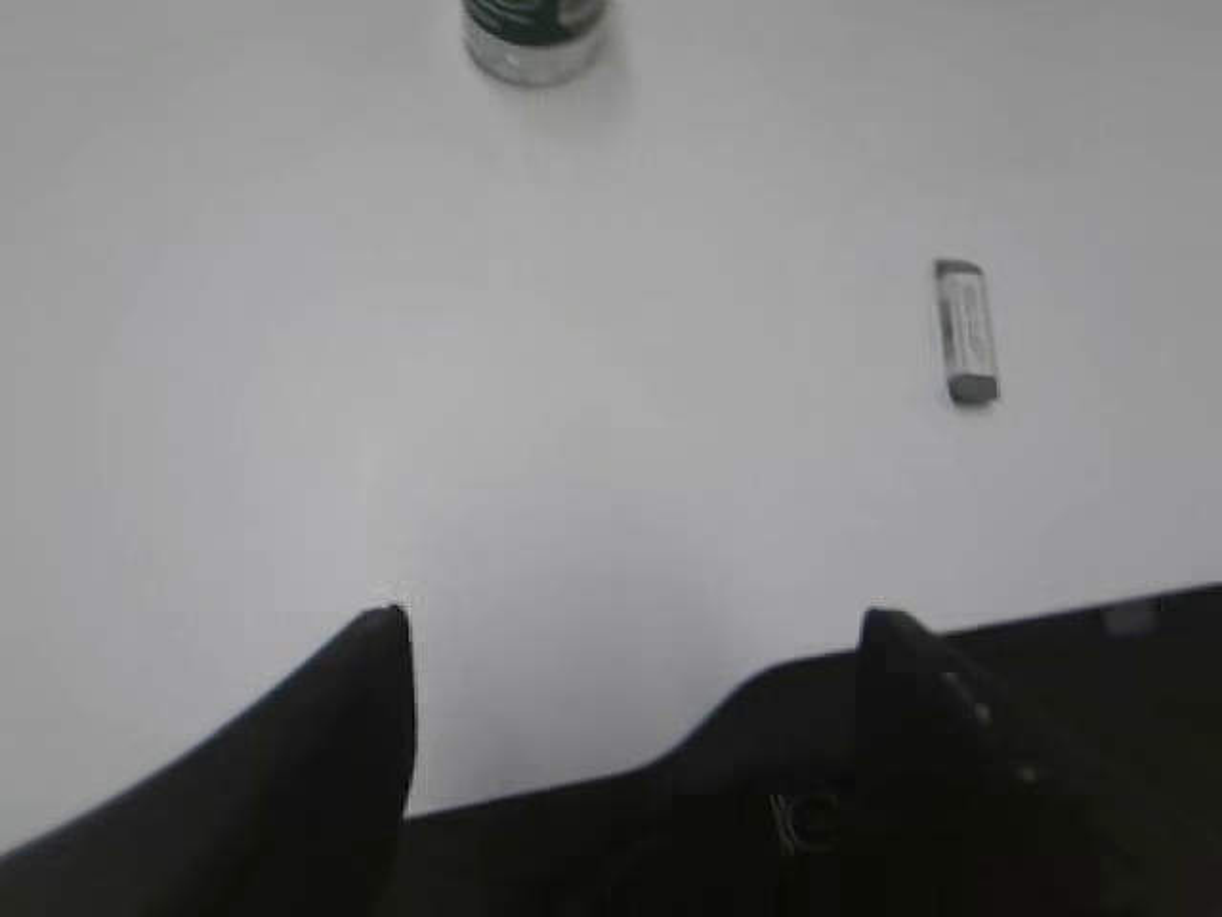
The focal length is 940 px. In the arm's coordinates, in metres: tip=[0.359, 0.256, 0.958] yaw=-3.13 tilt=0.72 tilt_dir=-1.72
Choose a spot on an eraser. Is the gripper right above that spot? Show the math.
Eraser: pixel (969, 331)
Spot straight below the gripper: (537, 736)
Offset right in the picture ≈ 0.160 m
Offset up in the picture ≈ 0.150 m
Picture right, in the arm's axes = (cos(yaw), sin(yaw)) = (cos(-3.13), sin(-3.13)) = (-1.000, -0.012)
Picture up, in the arm's axes = (-sin(yaw), cos(yaw)) = (0.012, -1.000)
Move = offset right * picture right + offset up * picture up = 0.160 * (-1.000, -0.012) + 0.150 * (0.012, -1.000) = (-0.158, -0.152) m
New position = tip + move = (0.359, 0.256) + (-0.158, -0.152) = (0.201, 0.104) m
Distance to move = sqrt((-0.158)^2 + (-0.152)^2) = 0.219 m
Lined up (within 0.02 m)? 0.219 >= 0.02, so no
